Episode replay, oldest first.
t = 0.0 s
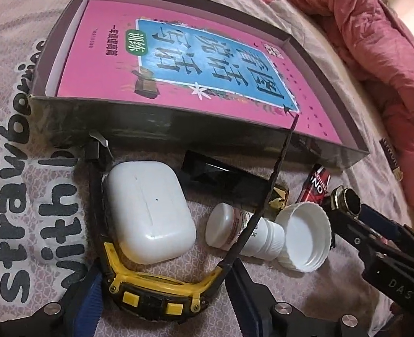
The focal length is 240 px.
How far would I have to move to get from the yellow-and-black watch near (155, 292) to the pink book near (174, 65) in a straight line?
6.9 inches
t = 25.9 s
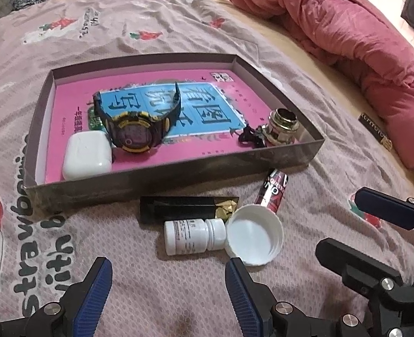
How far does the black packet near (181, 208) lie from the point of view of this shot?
7.4 inches
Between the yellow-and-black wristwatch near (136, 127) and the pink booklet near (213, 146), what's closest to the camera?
The yellow-and-black wristwatch
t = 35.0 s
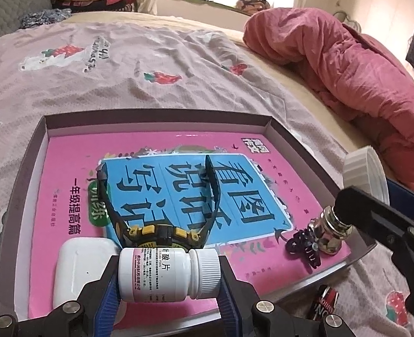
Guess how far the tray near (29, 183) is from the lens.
6.2 inches
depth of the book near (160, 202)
7.7 inches
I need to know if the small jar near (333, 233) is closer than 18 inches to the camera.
Yes
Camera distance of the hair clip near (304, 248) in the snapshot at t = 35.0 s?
7.2 inches
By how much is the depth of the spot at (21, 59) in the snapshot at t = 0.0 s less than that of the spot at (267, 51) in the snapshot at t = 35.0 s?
30.2 inches
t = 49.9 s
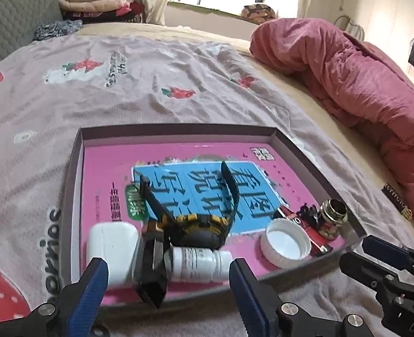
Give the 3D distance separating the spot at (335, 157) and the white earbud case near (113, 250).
16.5 inches
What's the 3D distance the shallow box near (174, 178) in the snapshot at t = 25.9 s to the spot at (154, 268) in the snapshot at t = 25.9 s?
3.0 inches
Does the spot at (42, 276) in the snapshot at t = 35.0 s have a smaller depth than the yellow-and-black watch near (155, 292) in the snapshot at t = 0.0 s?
No
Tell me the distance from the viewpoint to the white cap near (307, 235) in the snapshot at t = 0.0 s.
6.6 inches
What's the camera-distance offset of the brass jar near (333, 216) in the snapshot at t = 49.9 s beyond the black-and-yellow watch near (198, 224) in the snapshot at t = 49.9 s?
2.5 inches
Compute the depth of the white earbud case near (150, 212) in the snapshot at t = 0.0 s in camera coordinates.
4.6 inches
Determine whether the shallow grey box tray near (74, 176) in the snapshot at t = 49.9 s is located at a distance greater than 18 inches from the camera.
No
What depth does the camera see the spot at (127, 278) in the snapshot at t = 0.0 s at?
3.5 inches
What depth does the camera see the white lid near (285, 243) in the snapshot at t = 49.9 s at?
8.5 inches
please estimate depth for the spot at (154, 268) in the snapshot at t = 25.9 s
6.4 inches
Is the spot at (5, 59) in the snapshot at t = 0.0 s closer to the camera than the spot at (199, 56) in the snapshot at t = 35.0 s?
Yes
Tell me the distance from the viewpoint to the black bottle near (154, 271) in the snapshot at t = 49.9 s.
4.9 inches
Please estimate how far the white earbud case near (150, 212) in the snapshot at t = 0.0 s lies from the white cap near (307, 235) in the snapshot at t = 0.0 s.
4.8 inches
